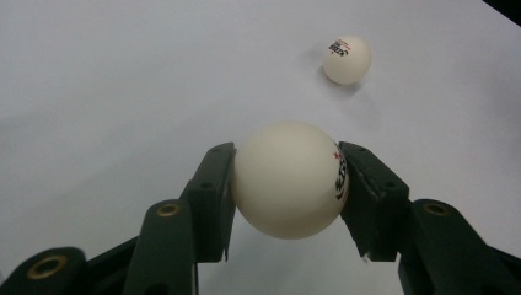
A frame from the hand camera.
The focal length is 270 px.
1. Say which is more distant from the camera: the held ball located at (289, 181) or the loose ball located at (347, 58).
The loose ball lies farther out.
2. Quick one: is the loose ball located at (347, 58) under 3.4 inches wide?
yes
